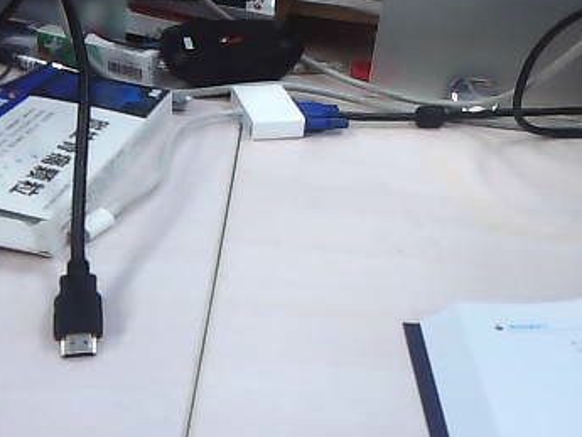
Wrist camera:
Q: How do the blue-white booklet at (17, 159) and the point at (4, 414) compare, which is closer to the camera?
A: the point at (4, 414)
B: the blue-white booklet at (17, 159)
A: A
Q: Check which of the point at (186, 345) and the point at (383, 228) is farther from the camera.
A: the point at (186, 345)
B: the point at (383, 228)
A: B
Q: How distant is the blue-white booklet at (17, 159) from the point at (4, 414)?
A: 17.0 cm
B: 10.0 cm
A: A
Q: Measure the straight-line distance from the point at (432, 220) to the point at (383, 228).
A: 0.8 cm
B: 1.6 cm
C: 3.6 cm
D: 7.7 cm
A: C
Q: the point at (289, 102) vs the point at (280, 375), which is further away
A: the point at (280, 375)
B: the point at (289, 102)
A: B
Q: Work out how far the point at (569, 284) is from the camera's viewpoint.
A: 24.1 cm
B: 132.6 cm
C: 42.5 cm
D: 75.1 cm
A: C
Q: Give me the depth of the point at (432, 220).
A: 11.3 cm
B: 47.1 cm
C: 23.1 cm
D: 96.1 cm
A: B
